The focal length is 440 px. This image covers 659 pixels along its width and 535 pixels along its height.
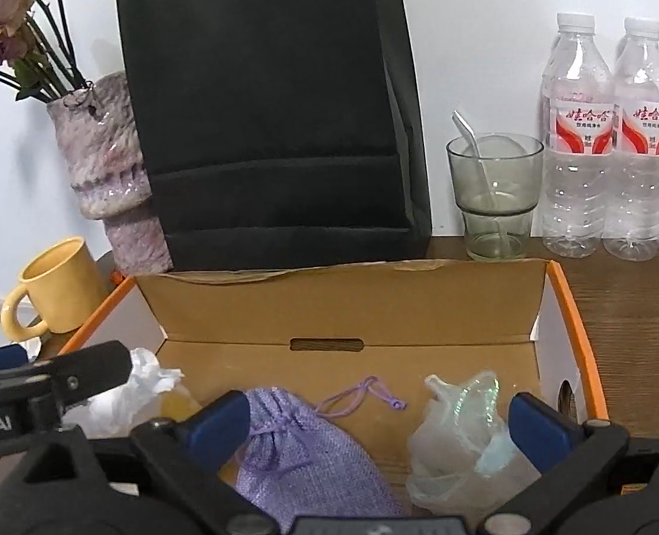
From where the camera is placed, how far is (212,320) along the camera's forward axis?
0.353 m

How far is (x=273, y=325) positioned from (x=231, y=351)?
46 millimetres

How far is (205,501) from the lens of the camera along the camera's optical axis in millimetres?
61

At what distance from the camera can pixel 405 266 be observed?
0.282m

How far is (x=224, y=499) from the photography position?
0.062 m

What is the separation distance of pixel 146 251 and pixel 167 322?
0.151m

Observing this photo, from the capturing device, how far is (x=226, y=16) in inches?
12.03

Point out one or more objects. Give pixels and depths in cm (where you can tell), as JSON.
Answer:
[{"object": "clear iridescent bag", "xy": [463, 440]}, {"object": "purple pouch", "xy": [309, 458], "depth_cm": 21.3}, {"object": "glass", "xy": [495, 199]}]

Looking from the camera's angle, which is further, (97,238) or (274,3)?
(97,238)

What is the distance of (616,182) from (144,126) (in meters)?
0.435

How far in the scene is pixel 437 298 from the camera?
0.944 feet

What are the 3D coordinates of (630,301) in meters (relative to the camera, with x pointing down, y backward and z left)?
(0.025, -0.303, -0.249)

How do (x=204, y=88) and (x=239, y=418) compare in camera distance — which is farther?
(x=204, y=88)

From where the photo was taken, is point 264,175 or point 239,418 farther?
point 264,175

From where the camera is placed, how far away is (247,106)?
0.340 meters

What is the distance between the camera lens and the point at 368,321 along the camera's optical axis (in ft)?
1.025

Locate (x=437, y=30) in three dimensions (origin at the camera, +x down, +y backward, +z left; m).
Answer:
(-0.221, -0.355, -0.093)

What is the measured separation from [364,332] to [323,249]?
3.72 inches
